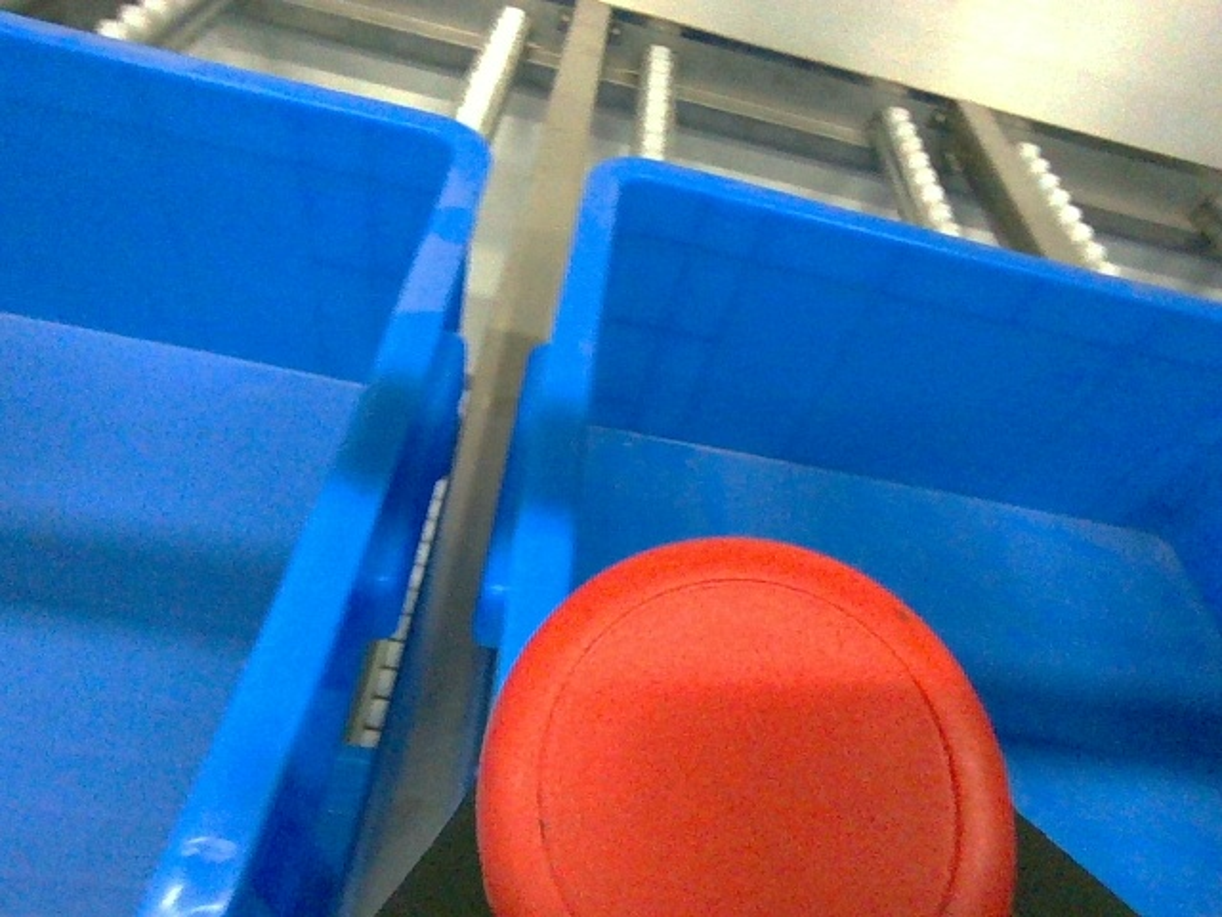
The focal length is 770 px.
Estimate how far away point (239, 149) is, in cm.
31.8
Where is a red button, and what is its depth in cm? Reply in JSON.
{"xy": [732, 730], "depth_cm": 6.7}
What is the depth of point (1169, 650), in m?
0.438
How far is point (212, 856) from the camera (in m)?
0.137
